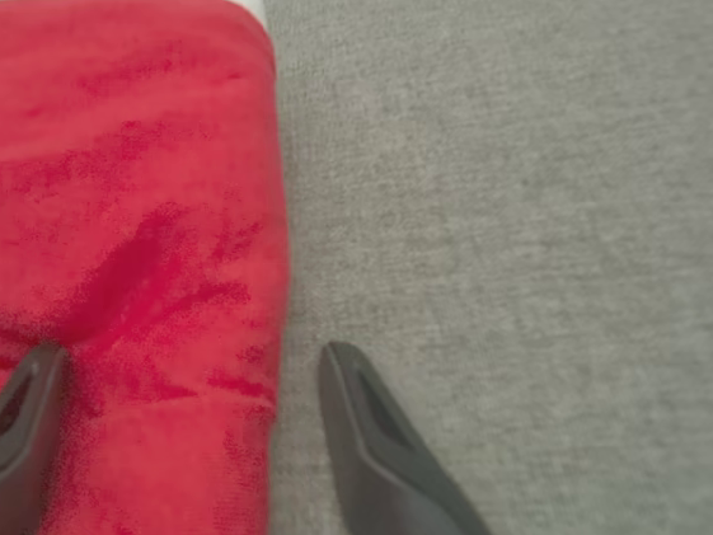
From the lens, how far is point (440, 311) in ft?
0.335

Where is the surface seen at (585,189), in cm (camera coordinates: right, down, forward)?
(3.6, -1.3, 11.7)

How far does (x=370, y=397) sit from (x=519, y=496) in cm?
2.1

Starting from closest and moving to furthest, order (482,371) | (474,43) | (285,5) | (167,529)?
(167,529) < (482,371) < (474,43) < (285,5)

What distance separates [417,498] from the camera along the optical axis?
0.249 ft

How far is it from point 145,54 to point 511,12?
8.9 centimetres

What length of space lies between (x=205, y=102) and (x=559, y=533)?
0.269 ft

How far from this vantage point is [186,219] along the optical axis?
9.6cm

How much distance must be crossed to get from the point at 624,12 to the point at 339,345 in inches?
4.06

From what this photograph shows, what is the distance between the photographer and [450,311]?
0.102 meters

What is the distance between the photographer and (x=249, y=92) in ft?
0.368

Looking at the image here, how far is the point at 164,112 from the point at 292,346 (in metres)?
0.045

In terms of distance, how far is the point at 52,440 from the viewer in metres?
0.079

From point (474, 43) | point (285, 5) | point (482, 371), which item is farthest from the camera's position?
point (285, 5)

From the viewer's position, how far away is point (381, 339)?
3.92 inches

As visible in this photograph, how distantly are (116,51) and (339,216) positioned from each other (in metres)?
0.051

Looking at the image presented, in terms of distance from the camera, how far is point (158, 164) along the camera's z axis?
0.326 feet

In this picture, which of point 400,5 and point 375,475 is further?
point 400,5

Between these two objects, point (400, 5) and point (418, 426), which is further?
point (400, 5)

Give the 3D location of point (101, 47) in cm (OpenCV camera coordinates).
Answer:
(-4.5, -4.0, 10.8)

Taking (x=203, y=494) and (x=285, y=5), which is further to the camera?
(x=285, y=5)

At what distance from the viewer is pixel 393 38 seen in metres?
0.159

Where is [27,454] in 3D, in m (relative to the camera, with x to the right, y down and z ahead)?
(-0.041, 0.024, 0.072)
